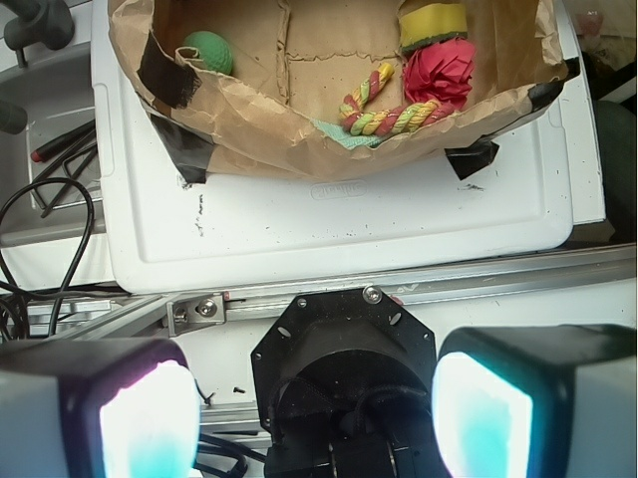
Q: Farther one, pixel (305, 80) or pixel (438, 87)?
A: In this photo, of pixel (305, 80) and pixel (438, 87), the more distant one is pixel (305, 80).
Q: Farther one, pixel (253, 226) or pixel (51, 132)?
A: In this photo, of pixel (253, 226) and pixel (51, 132), the more distant one is pixel (51, 132).
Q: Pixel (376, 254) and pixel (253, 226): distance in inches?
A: From pixel (376, 254) to pixel (253, 226) it is 4.4 inches.
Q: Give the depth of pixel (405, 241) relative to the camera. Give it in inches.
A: From where the picture was taken, pixel (405, 241) is about 11.4 inches away.
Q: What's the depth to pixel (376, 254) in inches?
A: Relative to the camera, pixel (376, 254) sits at a depth of 11.5 inches.
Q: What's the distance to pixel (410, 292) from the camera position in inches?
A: In this image, the depth of pixel (410, 292) is roughly 11.5 inches.
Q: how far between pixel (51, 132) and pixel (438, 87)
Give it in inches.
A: The vector from pixel (51, 132) to pixel (438, 87) has a length of 17.8 inches.
